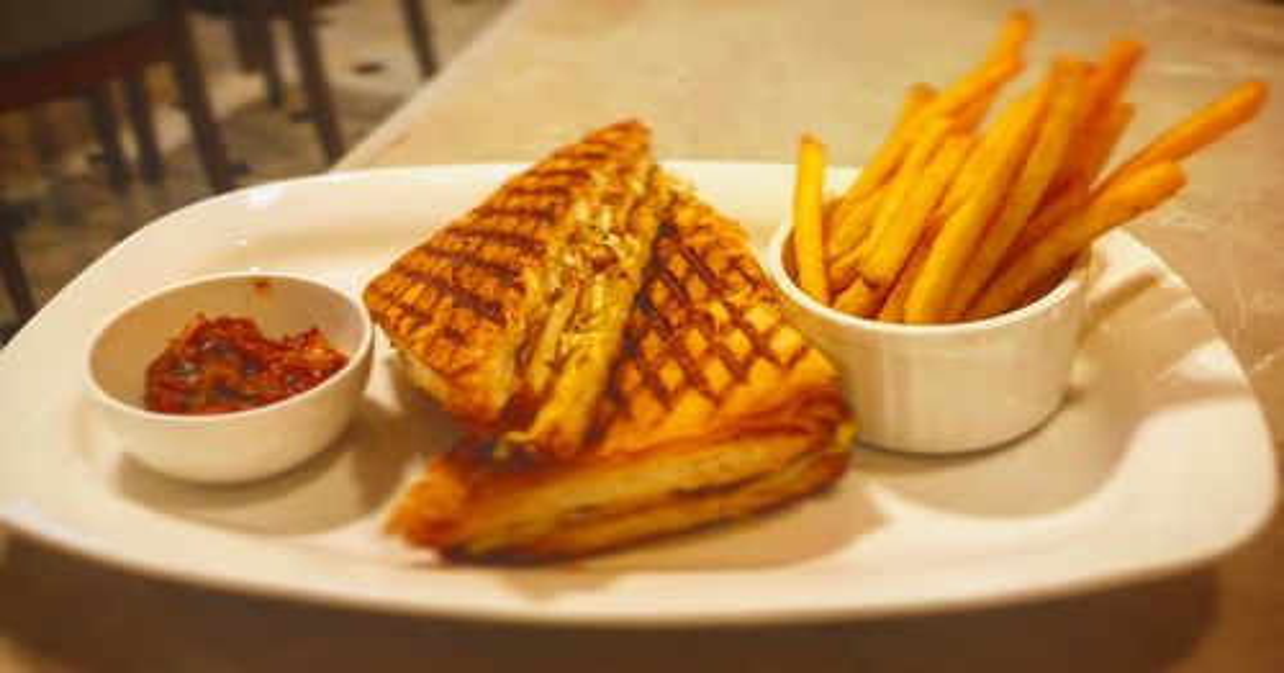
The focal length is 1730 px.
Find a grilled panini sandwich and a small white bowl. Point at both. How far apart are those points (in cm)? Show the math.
Grilled panini sandwich: pixel (661, 422), depth ≈ 43.4 cm
Small white bowl: pixel (946, 366), depth ≈ 45.6 cm
Offset across the image ≈ 7.6 cm
Depth offset = 45.6 − 43.4 = 2.2 cm
Straight-line distance = √(offset across the image² + depth offset²) = √(7.6² + 2.2²) = 7.9 cm
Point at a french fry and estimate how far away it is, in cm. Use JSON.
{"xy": [1025, 183], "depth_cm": 44.5}
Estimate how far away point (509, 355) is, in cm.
46.5
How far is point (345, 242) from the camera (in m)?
0.594
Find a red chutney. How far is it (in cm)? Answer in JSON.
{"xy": [234, 368], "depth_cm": 47.6}
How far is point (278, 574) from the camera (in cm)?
40.7
